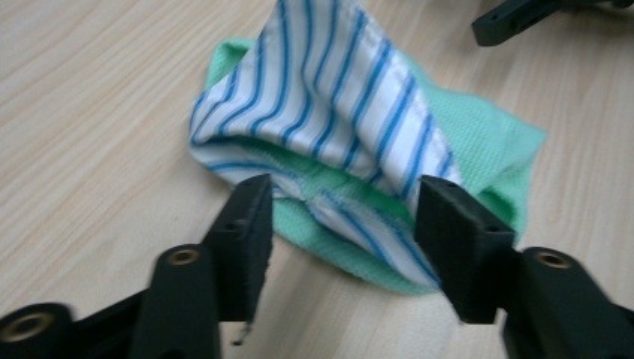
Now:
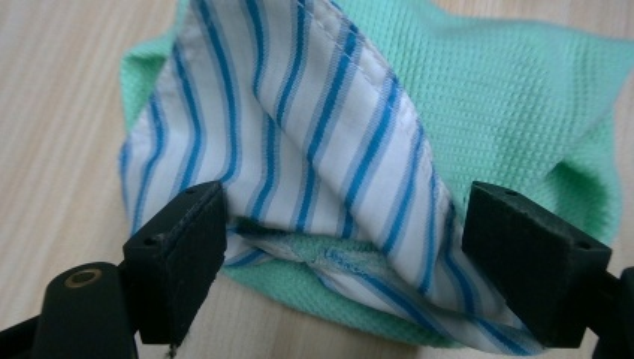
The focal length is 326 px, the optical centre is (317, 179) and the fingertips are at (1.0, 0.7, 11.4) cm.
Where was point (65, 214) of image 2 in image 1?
[131, 130]
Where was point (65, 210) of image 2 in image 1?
[132, 128]
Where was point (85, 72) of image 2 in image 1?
[183, 47]
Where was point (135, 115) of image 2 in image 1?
[214, 78]
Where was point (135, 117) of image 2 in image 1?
[216, 79]
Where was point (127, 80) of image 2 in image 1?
[217, 57]
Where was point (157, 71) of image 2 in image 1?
[241, 56]
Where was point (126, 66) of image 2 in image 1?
[220, 48]
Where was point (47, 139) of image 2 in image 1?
[137, 80]
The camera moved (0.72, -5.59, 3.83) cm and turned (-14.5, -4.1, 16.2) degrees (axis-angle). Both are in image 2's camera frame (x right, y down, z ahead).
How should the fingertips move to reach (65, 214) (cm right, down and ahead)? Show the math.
Same point in image 1: (131, 130)
Lens distortion: small
Without the rotation = (131, 130) rotated by (14.5, 4.1, -16.2) degrees = (134, 99)
Parallax in y = 99 - 214 = -115 px
Pixels from centre = 99 - 179 = -80 px
Depth = (focal length · move down - pixels from centre · move ahead) / parallax = (326 · (-5.59) - (-80) · 3.83) / (-115) = (-1822.34 - (-306.4)) / (-115) = -1515.94 / (-115) = 13.2 cm
Right of the camera ≈ -10.4 cm
Down from the camera ≈ 1.4 cm
From the fingertips = (right, down, depth) - fingertips = (-10.4, 1.4, 13.2) - (1.0, 0.7, 11.4) = (-11.4, 0.7, 1.8) cm
Is that point where the fingertips would close? no
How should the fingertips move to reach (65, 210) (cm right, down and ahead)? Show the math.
Same point in image 1: (132, 128)
Lens distortion: small
Without the rotation = (132, 128) rotated by (14.5, 4.1, -16.2) degrees = (134, 96)
Parallax in y = 96 - 210 = -114 px
Pixels from centre = 96 - 179 = -83 px
Depth = (focal length · move down - pixels from centre · move ahead) / parallax = (326 · (-5.59) - (-83) · 3.83) / (-114) = (-1822.34 - (-317.89)) / (-114) = -1504.45 / (-114) = 13.2 cm
Right of the camera = (x - centre x) · depth / focal length = (65 - 317) · 13.2 / 326 = -10.2 cm
Down from the camera = (y - centre y) · depth / focal length = (210 - 179) · 13.2 / 326 = 1.3 cm
From the fingertips = (right, down, depth) - fingertips = (-10.2, 1.3, 13.2) - (1.0, 0.7, 11.4) = (-11.2, 0.6, 1.8) cm
Is that point where the fingertips would close? no
